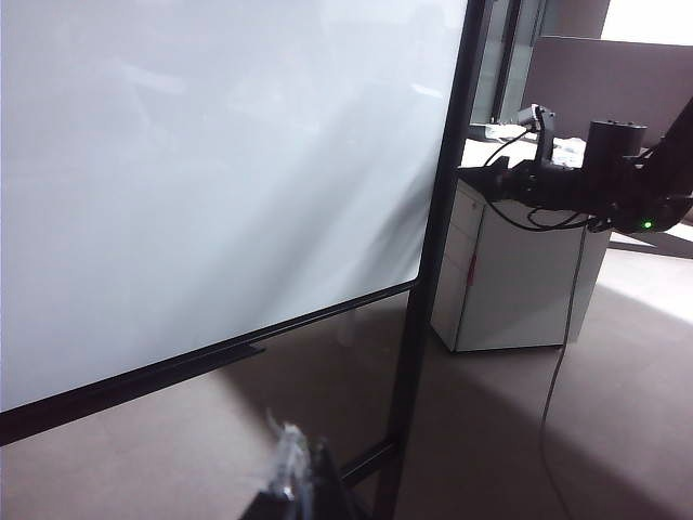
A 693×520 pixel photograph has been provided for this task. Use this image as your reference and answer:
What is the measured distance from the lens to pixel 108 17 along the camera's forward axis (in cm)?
37.2

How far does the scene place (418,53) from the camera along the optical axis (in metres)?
0.603

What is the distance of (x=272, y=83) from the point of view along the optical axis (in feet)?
1.590

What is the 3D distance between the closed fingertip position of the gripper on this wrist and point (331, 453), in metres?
1.328

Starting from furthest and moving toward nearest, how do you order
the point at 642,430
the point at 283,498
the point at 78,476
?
the point at 642,430, the point at 78,476, the point at 283,498

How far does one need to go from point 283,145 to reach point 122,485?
3.441 feet

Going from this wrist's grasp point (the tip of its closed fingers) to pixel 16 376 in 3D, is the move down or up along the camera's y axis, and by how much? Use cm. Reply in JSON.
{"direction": "down", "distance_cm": 5.9}

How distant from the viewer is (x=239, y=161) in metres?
0.489

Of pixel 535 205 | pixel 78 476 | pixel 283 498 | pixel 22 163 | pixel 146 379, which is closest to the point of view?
pixel 283 498

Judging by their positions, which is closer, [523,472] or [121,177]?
[121,177]

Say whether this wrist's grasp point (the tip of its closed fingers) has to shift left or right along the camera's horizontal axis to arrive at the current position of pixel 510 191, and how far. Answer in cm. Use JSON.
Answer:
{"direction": "right", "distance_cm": 20.8}

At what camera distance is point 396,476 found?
0.932 metres

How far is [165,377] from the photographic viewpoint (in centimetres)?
50.4

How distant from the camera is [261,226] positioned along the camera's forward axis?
0.534 m

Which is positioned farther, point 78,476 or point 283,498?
point 78,476

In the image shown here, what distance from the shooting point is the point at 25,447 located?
48.85 inches

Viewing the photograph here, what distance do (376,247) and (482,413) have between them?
3.469ft

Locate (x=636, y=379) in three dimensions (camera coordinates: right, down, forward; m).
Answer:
(1.016, 0.429, 1.792)

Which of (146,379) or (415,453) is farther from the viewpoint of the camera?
(415,453)

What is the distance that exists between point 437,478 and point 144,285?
3.498ft

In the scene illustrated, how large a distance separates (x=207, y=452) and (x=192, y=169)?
1049 mm

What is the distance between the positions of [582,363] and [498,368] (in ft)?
1.138

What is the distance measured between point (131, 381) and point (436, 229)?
1.519ft

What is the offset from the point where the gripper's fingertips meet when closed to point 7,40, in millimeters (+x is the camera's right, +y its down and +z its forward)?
(-230, -190, 241)

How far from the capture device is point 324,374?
163.5 cm

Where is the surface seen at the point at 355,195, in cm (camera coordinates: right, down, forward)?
(0.0, -8.2, 61.5)

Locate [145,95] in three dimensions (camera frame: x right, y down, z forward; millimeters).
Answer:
(-174, -137, 408)
